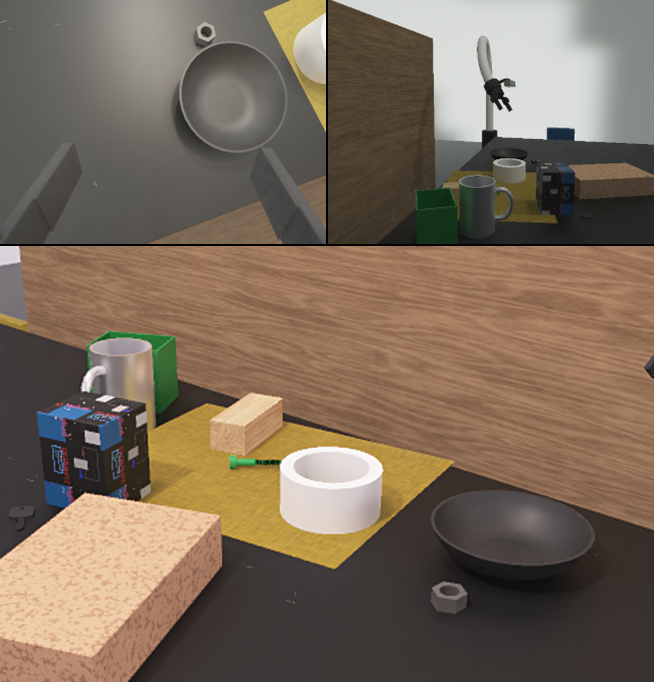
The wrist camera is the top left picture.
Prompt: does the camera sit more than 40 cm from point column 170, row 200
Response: no

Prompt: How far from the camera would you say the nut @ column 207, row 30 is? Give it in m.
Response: It's roughly 0.292 m from the lens.

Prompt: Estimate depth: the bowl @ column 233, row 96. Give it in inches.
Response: Its depth is about 11.4 in.

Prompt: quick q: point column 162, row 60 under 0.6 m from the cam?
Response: yes

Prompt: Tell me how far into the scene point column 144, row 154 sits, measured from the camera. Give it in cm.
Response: 26.9 cm or so.

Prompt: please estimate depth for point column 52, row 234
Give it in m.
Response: Approximately 0.246 m.

